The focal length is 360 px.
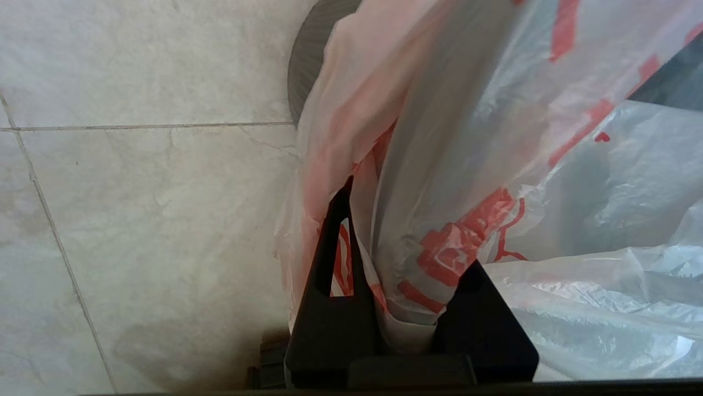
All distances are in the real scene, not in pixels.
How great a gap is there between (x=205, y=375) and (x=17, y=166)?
30.9 cm

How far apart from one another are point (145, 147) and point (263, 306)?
0.732 ft

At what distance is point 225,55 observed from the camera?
0.312 meters

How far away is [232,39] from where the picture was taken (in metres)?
0.308

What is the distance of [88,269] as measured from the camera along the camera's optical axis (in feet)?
1.181

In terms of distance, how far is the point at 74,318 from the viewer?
0.379m

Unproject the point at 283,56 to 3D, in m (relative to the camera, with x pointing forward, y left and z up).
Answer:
(0.326, 0.064, 0.134)

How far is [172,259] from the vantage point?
0.380 metres

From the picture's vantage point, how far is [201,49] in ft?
1.001

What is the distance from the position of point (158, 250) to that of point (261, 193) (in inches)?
4.77

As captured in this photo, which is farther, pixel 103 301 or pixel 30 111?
pixel 103 301

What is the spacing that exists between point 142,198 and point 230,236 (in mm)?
93

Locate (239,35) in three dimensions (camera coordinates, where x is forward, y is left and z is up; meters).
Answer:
(0.308, 0.098, 0.146)

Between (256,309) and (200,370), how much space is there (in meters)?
0.112

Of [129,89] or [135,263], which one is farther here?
[135,263]

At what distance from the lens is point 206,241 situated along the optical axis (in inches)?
15.08

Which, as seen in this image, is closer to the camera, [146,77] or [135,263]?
[146,77]

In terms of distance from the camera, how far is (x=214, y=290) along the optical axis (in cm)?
40.9

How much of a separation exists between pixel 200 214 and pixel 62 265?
0.465 ft

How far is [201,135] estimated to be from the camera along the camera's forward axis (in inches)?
13.18

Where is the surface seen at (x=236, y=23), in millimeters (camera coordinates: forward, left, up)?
(304, 99, 154)
